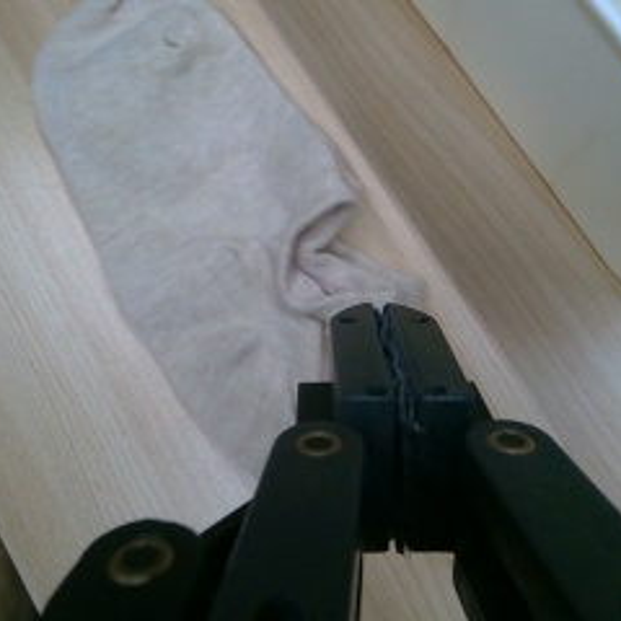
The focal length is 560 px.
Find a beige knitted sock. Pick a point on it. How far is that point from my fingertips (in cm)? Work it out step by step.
Where the fingertips would meet: pixel (374, 353), depth ≈ 11.2 cm
Beige knitted sock: pixel (216, 197), depth ≈ 19.2 cm
Forward = object depth - fingertip depth = 19.2 - 11.2 = 8.0 cm
Right of the fingertips ≈ -4.8 cm
Down from the fingertips ≈ -4.7 cm
Total distance = sqrt(forward^2 + right^2 + down^2) = sqrt(8.0^2 + (-4.8)^2 + (-4.7)^2) = 10.4 cm
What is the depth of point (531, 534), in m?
0.049
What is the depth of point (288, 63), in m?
0.197
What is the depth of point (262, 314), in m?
0.185
